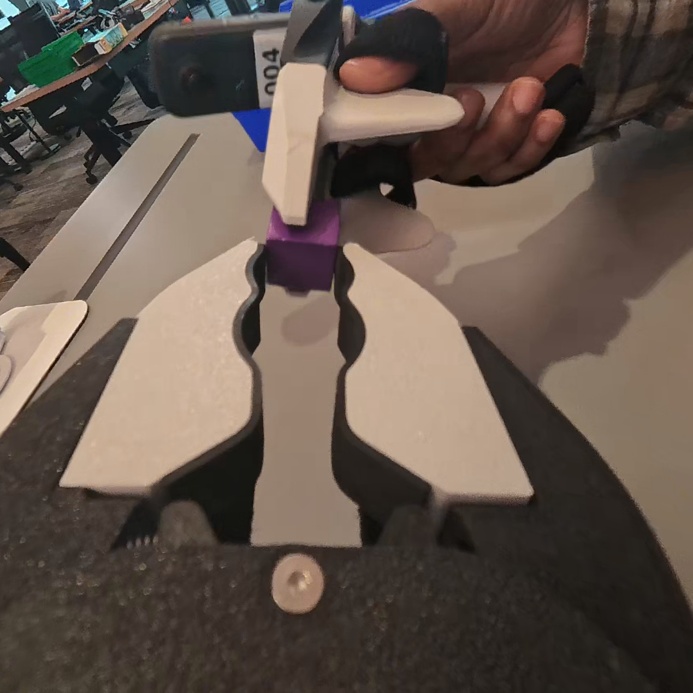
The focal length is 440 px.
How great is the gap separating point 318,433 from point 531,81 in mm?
201

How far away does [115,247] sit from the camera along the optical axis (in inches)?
19.35

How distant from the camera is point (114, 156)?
2256mm

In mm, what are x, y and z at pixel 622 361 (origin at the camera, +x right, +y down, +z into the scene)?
(130, 3, 231)

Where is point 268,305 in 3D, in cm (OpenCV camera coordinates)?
(-6.3, -3.6, 33.8)

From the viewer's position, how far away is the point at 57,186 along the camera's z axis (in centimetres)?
309.1

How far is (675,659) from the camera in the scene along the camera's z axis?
58mm

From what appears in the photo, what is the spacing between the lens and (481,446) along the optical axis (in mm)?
75

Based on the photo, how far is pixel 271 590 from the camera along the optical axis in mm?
53

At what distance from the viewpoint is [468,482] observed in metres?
0.071

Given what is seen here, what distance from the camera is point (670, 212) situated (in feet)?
0.880

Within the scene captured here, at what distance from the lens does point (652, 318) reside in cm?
23.8

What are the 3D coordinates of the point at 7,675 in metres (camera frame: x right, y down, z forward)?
(-0.033, 0.031, 0.044)
